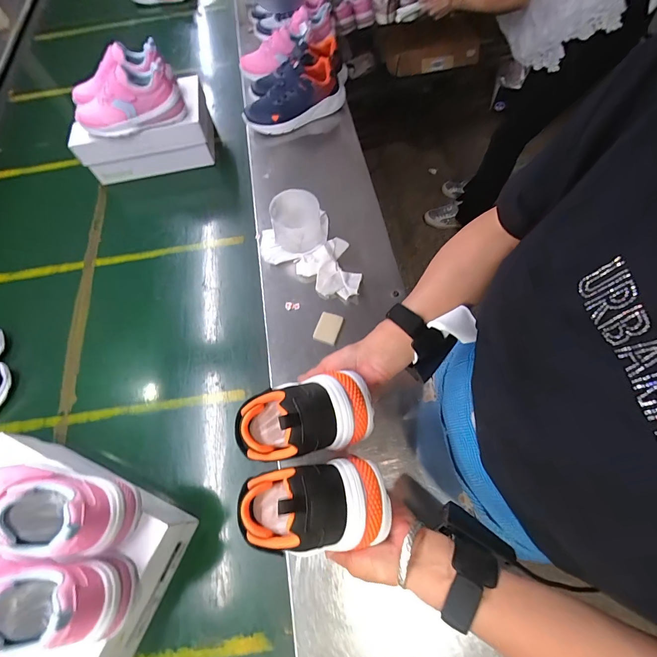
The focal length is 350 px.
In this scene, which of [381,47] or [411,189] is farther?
[411,189]

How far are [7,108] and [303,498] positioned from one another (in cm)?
140.3

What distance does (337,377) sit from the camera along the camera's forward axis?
1.212ft

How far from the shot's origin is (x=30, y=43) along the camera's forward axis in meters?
1.096

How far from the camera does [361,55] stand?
4.694ft

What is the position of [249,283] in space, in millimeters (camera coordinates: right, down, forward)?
(-163, -93, 713)

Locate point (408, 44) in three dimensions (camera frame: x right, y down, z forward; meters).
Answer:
(0.326, -1.153, 1.401)

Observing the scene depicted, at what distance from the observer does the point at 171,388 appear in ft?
2.038

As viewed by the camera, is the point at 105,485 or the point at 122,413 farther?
the point at 122,413

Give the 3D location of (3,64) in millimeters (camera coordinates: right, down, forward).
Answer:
(-1050, -853, 1116)

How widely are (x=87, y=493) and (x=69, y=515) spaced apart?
0.119 feet

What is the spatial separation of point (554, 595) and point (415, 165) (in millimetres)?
1888

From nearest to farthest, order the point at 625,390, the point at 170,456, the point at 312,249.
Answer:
the point at 625,390 → the point at 170,456 → the point at 312,249

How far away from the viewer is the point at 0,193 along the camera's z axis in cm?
89.6

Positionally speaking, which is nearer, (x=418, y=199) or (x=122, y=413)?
(x=122, y=413)

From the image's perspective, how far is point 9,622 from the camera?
12.93 inches

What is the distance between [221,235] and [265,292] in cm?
22.1

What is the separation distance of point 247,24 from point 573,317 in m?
1.375

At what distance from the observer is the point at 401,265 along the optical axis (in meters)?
1.438

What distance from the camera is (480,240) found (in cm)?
36.4

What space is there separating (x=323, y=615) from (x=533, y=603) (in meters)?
0.295

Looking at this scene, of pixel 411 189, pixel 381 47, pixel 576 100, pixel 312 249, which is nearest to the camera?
pixel 312 249

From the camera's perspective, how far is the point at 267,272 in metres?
0.665
